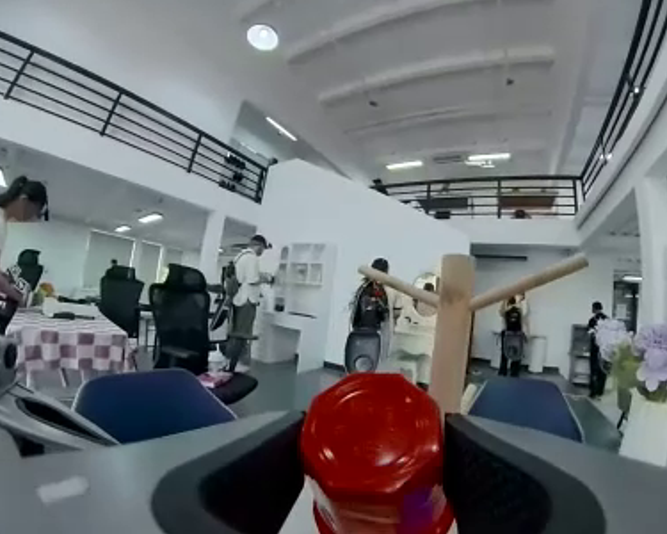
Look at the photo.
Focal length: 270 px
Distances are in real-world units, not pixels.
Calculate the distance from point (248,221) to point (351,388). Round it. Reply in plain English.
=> Measured point to point, point (248,221) and point (351,388) are 5.4 m apart.
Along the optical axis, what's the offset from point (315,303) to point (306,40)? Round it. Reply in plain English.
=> Behind point (315,303), at a greater camera distance, sits point (306,40), by 0.8 m.
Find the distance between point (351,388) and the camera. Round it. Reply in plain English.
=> In this image, the depth of point (351,388) is roughly 0.1 m.
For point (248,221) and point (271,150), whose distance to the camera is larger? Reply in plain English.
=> Given point (248,221) and point (271,150), the farther one from the lens is point (271,150).
